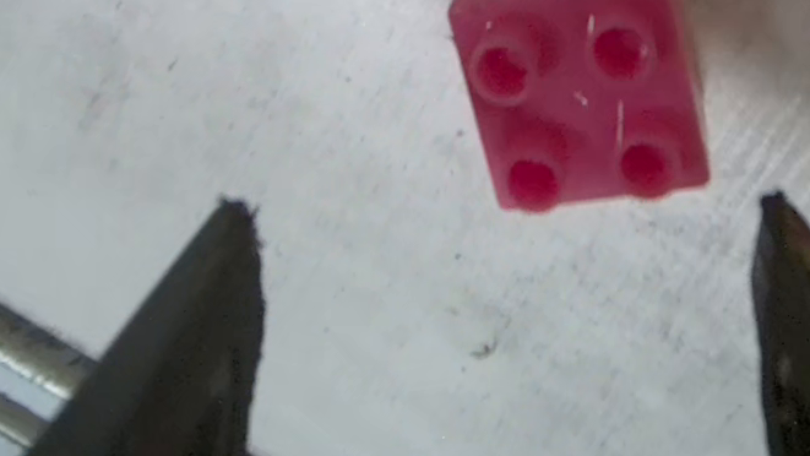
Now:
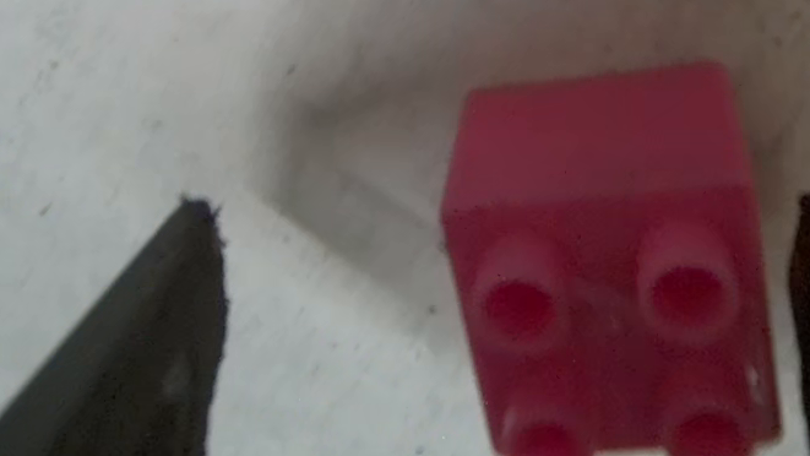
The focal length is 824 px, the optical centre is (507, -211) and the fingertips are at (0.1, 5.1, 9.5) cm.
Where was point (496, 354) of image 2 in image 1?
[489, 106]
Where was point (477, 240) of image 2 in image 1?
[474, 29]
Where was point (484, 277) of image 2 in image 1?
[478, 49]
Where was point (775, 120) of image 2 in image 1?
out of view
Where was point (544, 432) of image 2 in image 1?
[527, 168]
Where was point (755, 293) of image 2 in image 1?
[672, 58]
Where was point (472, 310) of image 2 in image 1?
[470, 75]
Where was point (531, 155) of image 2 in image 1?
out of view
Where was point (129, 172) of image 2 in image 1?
[232, 31]
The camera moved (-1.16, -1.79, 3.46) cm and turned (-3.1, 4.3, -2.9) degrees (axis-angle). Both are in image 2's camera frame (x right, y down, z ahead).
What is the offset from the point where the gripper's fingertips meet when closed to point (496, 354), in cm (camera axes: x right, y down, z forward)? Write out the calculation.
Match in image 1: (489, 106)
Lens distortion: small
With the camera's turn undone = (489, 106) rotated by (3.1, -4.3, 2.9) degrees = (413, 54)
Parallax in y = 54 - 354 = -300 px
Pixels from centre = 54 - (-211) = 265 px
Depth = (focal length × move down - pixels from centre × move ahead) / parallax = (824 × (-1.79) - 265 × 3.46) / (-300) = (-1474.96 - 916.9) / (-300) = -2391.86 / (-300) = 8.0 cm
Right of the camera ≈ -0.1 cm
Down from the camera ≈ 5.1 cm
From the fingertips = (right, down, depth) - fingertips = (-0.1, 5.1, 8.0) - (0.1, 5.1, 9.5) = (-0.2, 0.0, -1.5) cm
Between the fingers? yes
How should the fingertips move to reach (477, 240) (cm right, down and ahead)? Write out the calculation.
Match in image 1: (474, 29)
Lens distortion: small
With the camera's turn undone = (474, 29) rotated by (3.1, -4.3, 2.9) degrees = (402, -21)
Parallax in y = -21 - 240 = -261 px
Pixels from centre = -21 - (-211) = 190 px
Depth = (focal length × move down - pixels from centre × move ahead) / parallax = (824 × (-1.79) - 190 × 3.46) / (-261) = (-1474.96 - 657.4) / (-261) = -2132.36 / (-261) = 8.2 cm
Right of the camera ≈ -0.3 cm
Down from the camera ≈ 4.2 cm
From the fingertips = (right, down, depth) - fingertips = (-0.3, 4.2, 8.2) - (0.1, 5.1, 9.5) = (-0.4, -0.9, -1.3) cm
Between the fingers? maybe
